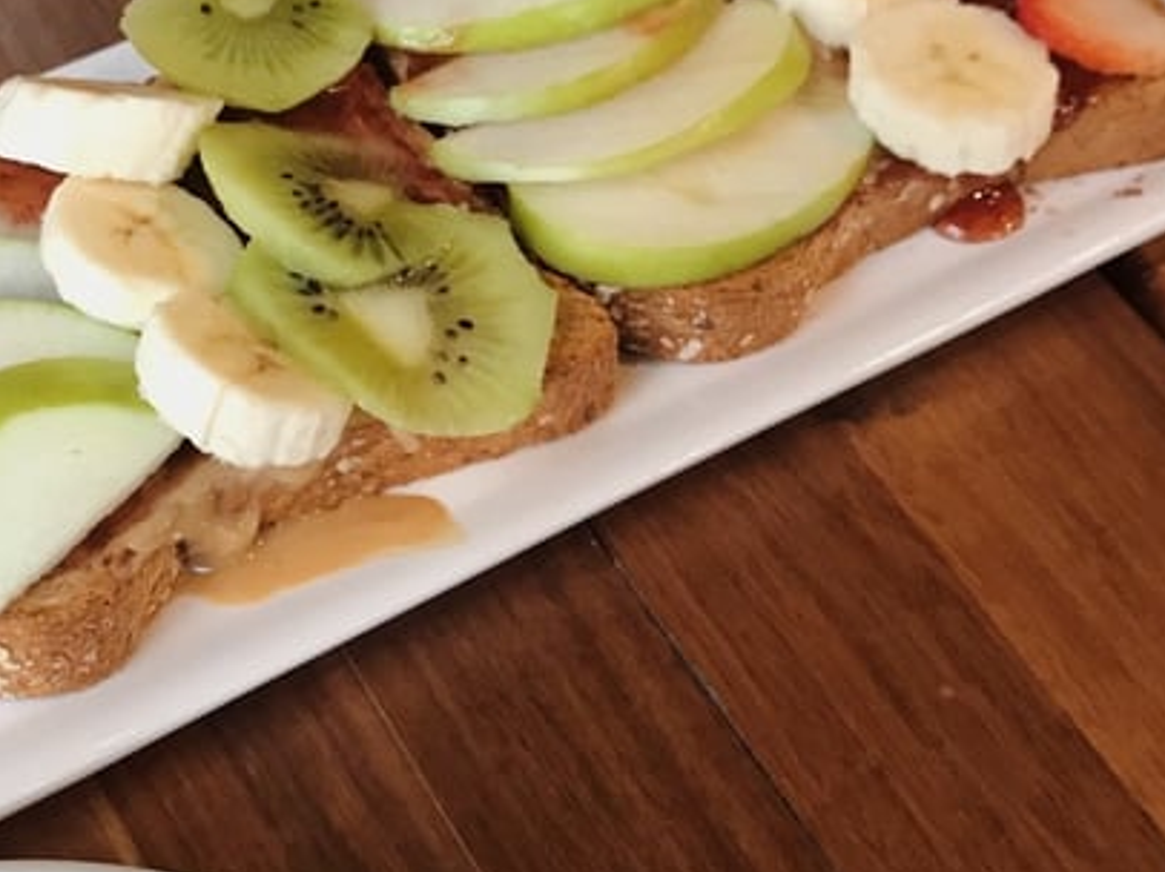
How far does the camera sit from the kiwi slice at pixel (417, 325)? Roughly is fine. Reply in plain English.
The photo places the kiwi slice at pixel (417, 325) at a depth of 464 millimetres.
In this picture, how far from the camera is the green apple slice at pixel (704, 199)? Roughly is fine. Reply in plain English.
Measured from the camera, the green apple slice at pixel (704, 199) is 477 millimetres away.
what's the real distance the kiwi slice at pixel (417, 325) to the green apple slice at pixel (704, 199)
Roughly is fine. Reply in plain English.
The distance from the kiwi slice at pixel (417, 325) to the green apple slice at pixel (704, 199) is 50 millimetres.
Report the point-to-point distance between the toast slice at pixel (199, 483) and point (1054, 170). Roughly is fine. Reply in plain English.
Straight-line distance, the toast slice at pixel (199, 483) to point (1054, 170): 143 millimetres.
